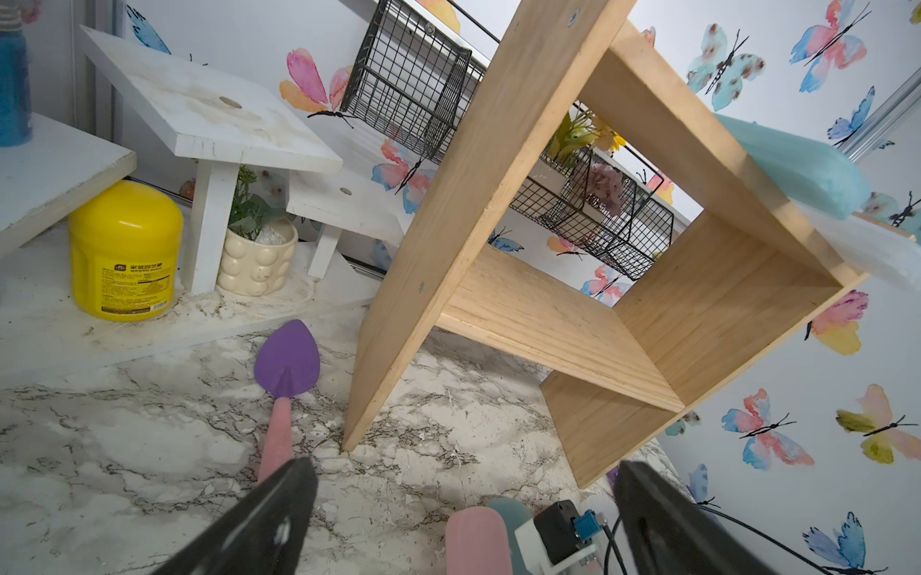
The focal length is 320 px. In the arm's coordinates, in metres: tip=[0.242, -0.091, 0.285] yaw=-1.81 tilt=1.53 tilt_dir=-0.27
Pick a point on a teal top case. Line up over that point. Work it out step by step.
Teal top case: at (797, 169)
Spot straight below the gripper: below the picture
Gap right in the picture ≈ 0.164 m
Gap up in the picture ≈ 0.168 m
Picture right, in the arm's axes = (cos(yaw), sin(yaw)) = (cos(-1.81), sin(-1.81)) = (-0.237, -0.972)
Picture up, in the arm's axes = (-sin(yaw), cos(yaw)) = (0.972, -0.237)
Move = gap right · picture right + gap up · picture up = 0.164 · (-0.237, -0.972) + 0.168 · (0.972, -0.237) = (0.124, -0.199) m
Target = tip + move = (0.242, -0.091) + (0.124, -0.199) = (0.366, -0.290) m
Distance to move = √(0.124² + (-0.199)²) = 0.234 m
Lined up already (within 0.02 m)? 0.234 ≥ 0.02, so no
